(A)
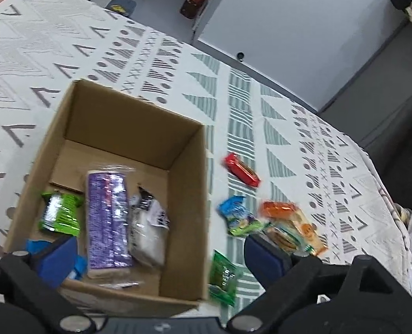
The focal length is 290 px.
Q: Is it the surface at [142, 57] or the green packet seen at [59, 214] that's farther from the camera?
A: The surface at [142, 57]
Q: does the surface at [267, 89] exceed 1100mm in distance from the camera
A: No
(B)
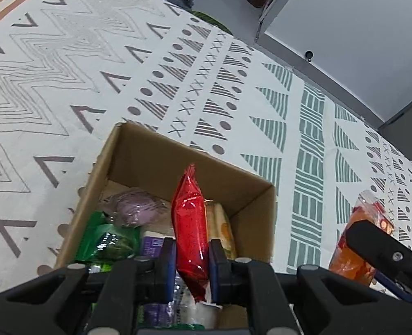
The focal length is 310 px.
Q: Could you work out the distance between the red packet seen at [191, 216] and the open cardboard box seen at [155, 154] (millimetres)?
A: 125mm
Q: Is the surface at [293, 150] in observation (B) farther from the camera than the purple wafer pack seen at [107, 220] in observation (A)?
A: Yes
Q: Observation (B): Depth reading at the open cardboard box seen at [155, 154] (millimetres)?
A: 262mm
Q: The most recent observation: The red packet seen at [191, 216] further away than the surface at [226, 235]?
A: No
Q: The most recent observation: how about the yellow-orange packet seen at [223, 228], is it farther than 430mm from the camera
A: No
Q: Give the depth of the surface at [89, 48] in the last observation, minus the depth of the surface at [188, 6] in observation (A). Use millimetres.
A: -1315mm
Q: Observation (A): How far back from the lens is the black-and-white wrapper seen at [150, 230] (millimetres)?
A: 268mm
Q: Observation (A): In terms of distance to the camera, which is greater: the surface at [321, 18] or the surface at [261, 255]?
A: The surface at [321, 18]
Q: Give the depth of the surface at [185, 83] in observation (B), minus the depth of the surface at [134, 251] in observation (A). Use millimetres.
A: 199mm
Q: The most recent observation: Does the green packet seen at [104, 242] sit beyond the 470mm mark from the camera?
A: No
